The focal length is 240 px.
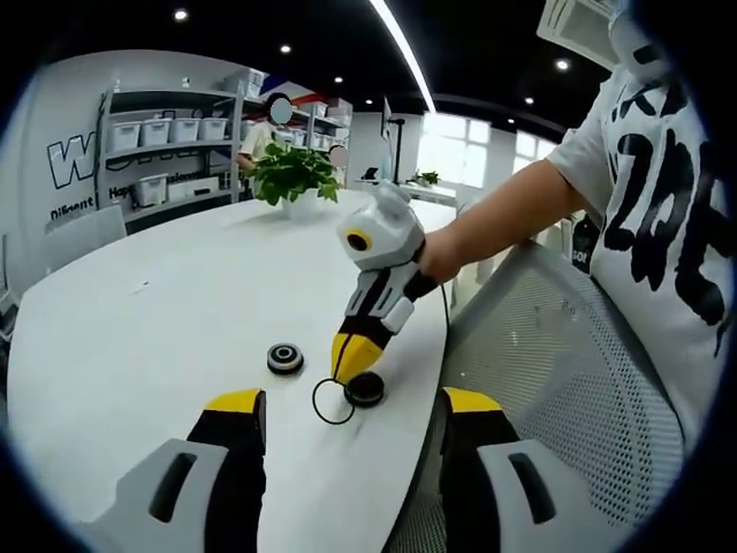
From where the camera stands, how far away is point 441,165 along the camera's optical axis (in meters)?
4.660

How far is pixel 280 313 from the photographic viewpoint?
14.32 inches

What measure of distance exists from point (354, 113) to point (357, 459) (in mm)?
6040

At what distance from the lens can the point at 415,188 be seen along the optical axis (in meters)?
3.365

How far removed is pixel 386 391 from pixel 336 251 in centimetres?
42.7

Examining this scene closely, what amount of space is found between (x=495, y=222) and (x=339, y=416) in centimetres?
29.0

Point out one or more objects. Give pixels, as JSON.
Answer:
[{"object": "ring", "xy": [335, 401]}]

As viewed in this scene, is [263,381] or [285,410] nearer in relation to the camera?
[285,410]

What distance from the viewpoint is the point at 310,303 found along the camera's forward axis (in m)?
0.399

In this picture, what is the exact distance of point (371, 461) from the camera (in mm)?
176

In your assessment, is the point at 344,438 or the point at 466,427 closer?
the point at 466,427

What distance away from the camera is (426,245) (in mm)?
258

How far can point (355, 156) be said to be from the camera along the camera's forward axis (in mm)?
4983

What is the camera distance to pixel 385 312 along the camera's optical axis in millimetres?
214

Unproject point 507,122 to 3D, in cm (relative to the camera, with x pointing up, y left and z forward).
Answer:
(343.4, -312.4, 375.2)

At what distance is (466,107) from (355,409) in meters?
5.788

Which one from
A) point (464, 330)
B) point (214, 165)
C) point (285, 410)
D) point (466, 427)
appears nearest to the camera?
point (466, 427)

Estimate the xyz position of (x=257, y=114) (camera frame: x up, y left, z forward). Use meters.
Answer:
(2.144, 1.352, 2.385)
